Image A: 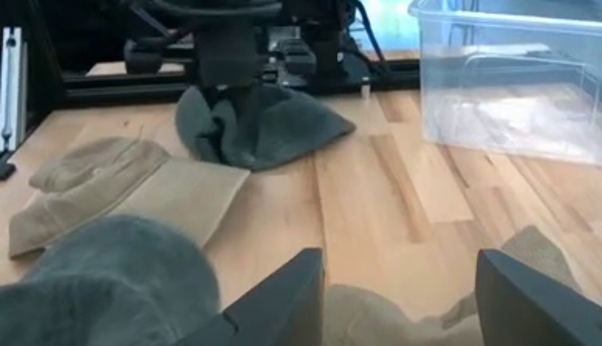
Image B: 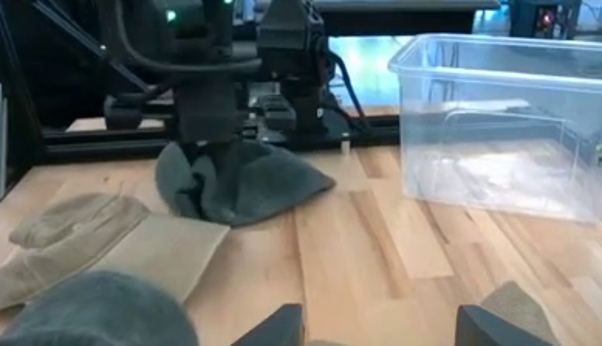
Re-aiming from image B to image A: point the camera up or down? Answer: Down
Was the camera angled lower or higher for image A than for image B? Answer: Lower
